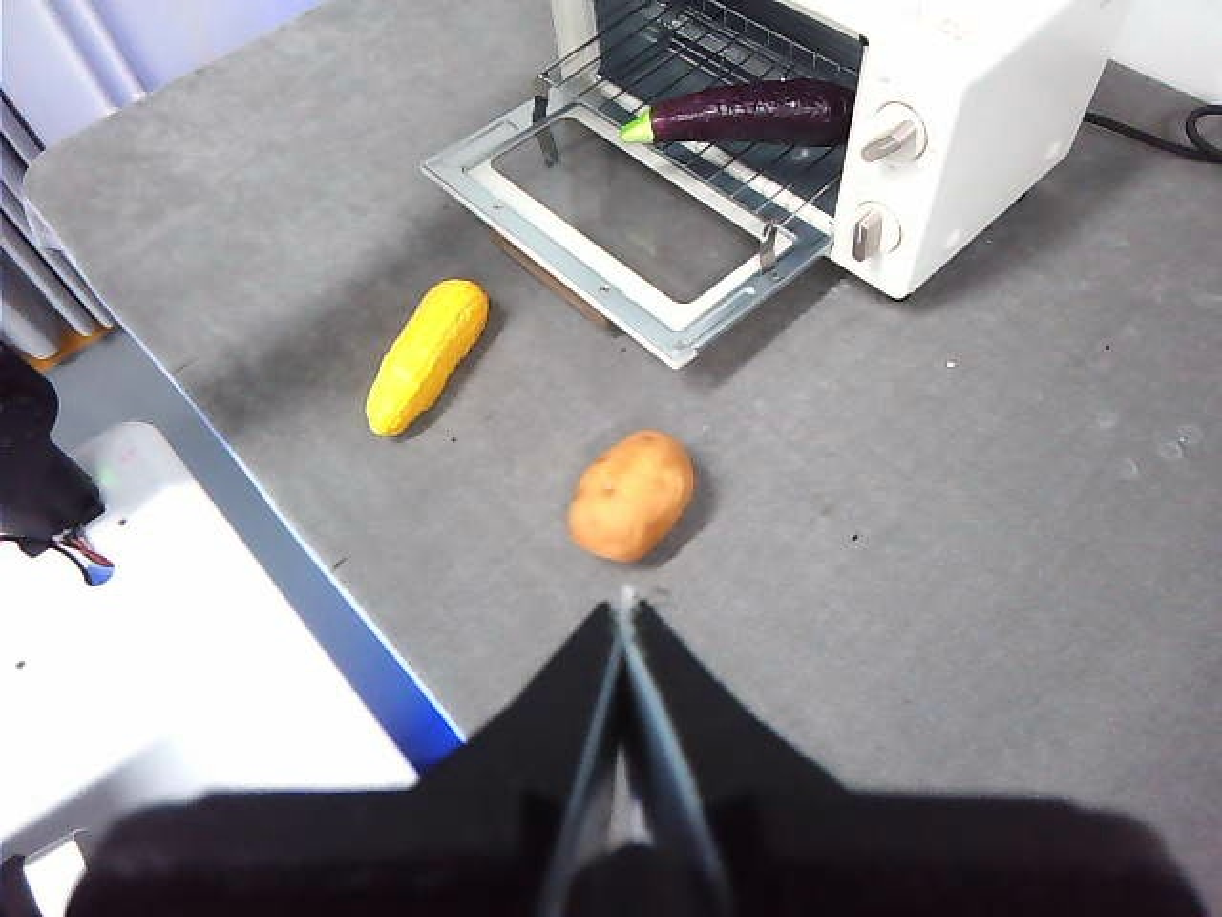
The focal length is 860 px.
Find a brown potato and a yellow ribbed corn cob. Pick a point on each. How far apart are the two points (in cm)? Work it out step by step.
Brown potato: at (631, 497), depth ≈ 50.3 cm
Yellow ribbed corn cob: at (447, 323), depth ≈ 60.0 cm
Gap across the image ≈ 17.3 cm
Depth gap = 60.0 - 50.3 = 9.7 cm
Straight-line distance = √(gap across the image² + depth gap²) = √(17.3² + 9.7²) = 19.8 cm
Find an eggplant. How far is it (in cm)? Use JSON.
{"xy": [808, 113], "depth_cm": 56.9}
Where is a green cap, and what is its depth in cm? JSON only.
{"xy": [638, 132], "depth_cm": 61.5}
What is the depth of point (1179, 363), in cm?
58.9
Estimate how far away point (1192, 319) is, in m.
0.607
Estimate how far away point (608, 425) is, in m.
0.593
